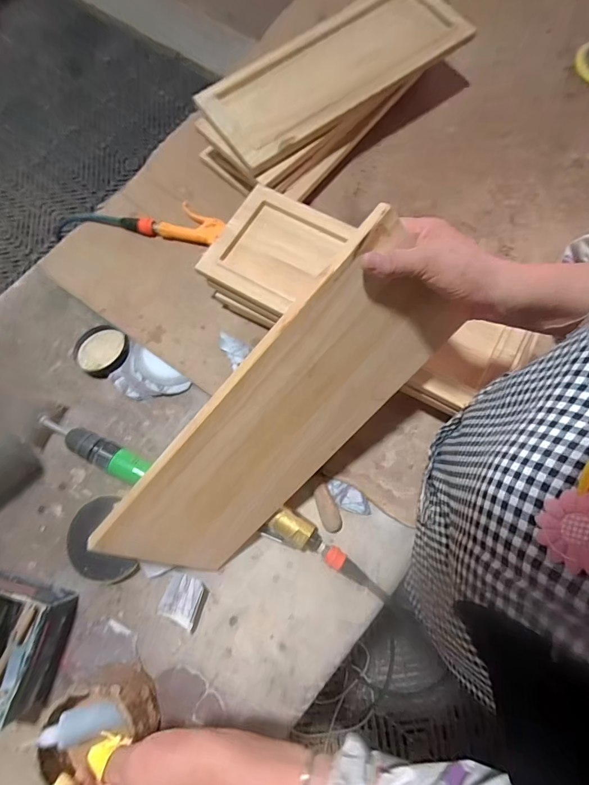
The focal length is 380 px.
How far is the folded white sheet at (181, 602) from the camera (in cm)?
51.9
